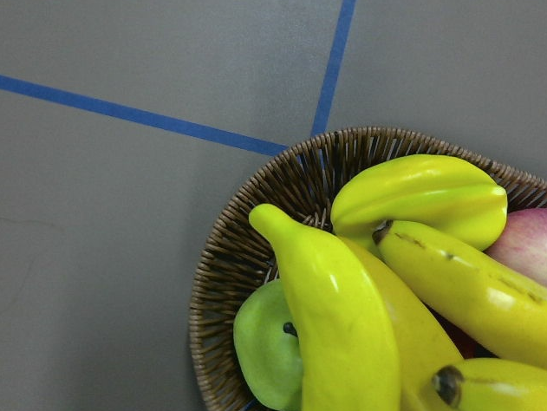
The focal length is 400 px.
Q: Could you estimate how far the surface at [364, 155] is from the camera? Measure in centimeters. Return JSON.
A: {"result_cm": 26.2}
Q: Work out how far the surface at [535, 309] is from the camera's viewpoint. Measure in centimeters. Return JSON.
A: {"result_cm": 17.6}
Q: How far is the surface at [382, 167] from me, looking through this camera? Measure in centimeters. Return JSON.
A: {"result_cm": 24.4}
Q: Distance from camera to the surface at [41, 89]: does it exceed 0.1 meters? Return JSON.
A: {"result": true}
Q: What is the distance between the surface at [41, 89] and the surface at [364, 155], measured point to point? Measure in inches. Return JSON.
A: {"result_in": 9.1}
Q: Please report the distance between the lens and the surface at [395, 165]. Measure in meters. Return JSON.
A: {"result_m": 0.241}
